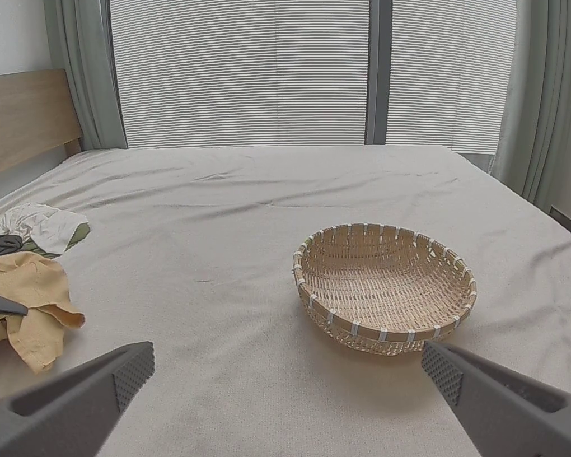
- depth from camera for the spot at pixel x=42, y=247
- Roughly 58.1 centimetres
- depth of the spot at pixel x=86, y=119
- Roughly 131.3 centimetres
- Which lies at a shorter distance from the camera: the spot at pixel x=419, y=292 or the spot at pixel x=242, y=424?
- The spot at pixel x=242, y=424
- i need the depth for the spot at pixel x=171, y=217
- Roughly 73.6 centimetres
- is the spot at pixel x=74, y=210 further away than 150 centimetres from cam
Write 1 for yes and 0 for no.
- 0
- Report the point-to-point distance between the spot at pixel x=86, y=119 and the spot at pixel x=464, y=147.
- Roughly 204.7 centimetres
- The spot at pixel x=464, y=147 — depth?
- Roughly 135.7 centimetres
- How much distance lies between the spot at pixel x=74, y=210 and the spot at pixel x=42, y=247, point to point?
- Roughly 21.9 centimetres
